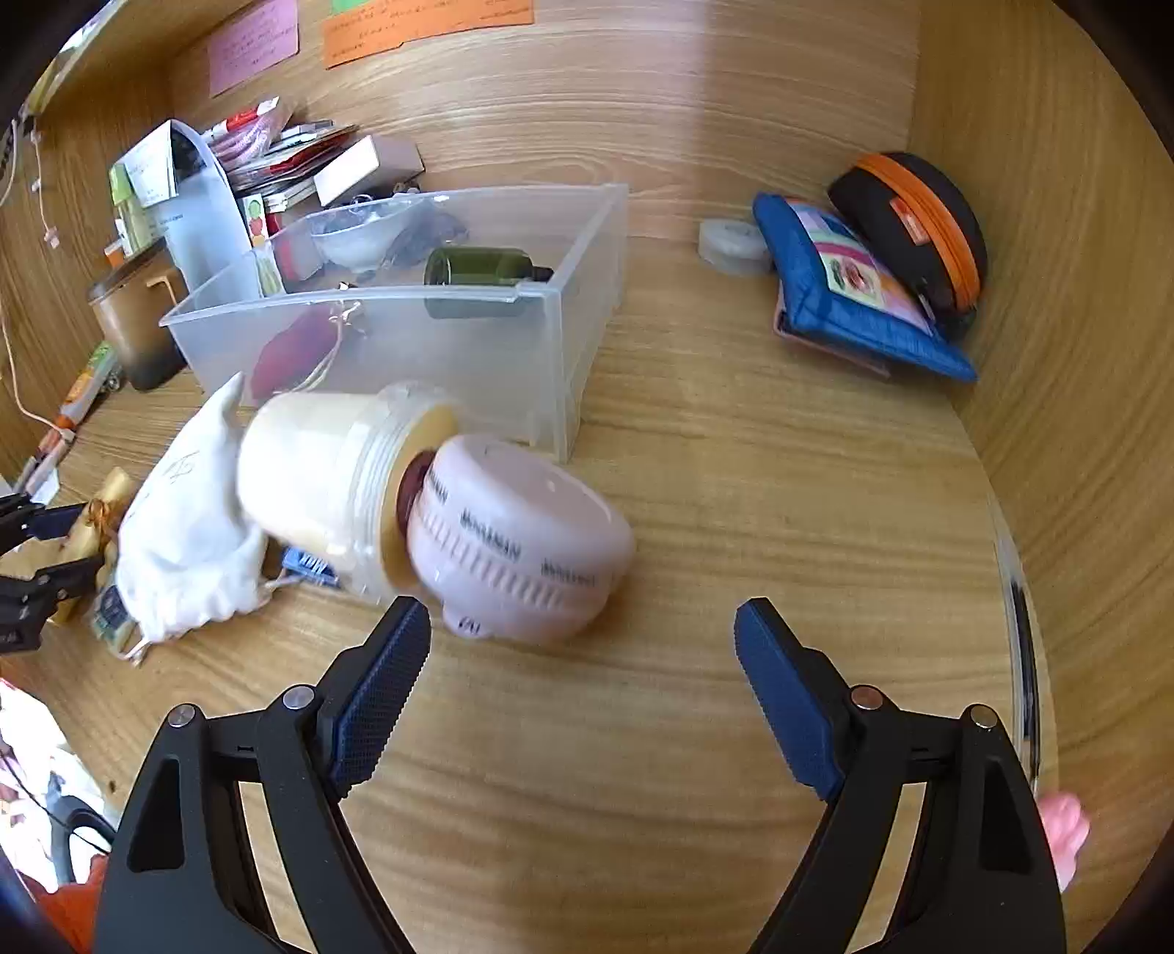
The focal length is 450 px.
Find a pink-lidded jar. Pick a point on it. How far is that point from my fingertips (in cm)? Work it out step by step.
Where the fingertips would meet: at (583, 612), depth ≈ 12.9 cm
Pink-lidded jar: at (439, 514), depth ≈ 10.2 cm
Forward = object depth - fingertip depth = 10.2 - 12.9 = -2.7 cm
Right of the fingertips ≈ -3.4 cm
Down from the fingertips ≈ -3.0 cm
Distance = √(forward² + right² + down²) = √((-2.7)² + (-3.4)² + (-3.0)²) = 5.3 cm
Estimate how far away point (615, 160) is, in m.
0.309
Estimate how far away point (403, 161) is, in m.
0.295
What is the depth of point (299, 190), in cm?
26.8
